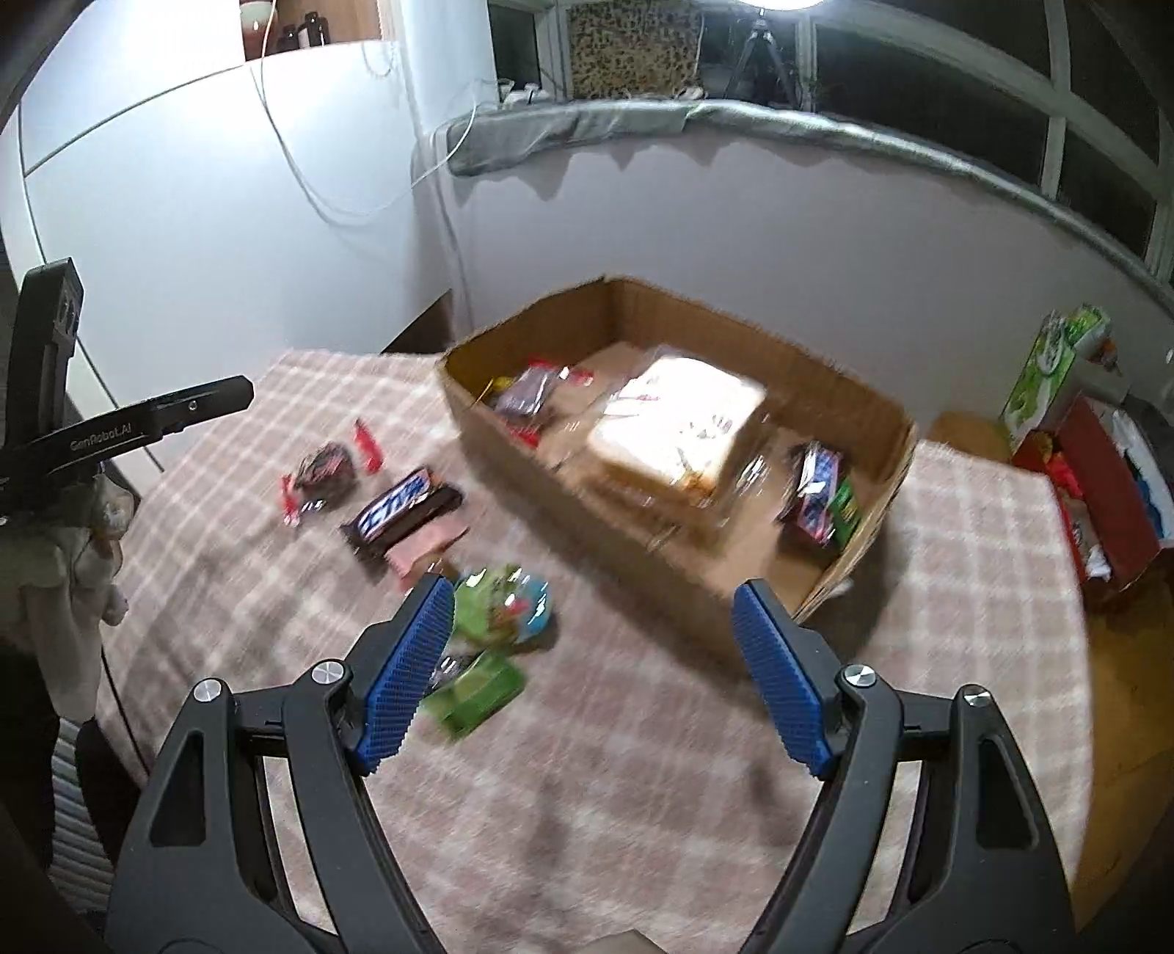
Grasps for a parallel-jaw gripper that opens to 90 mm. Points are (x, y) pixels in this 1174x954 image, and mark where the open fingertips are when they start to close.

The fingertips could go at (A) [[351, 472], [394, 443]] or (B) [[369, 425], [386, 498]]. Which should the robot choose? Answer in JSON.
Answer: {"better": "B", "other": "blocked"}

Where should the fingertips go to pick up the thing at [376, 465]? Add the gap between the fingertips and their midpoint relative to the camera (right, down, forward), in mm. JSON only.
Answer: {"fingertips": [[373, 495], [376, 428]], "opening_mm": 72, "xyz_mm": [-154, -4, 301]}

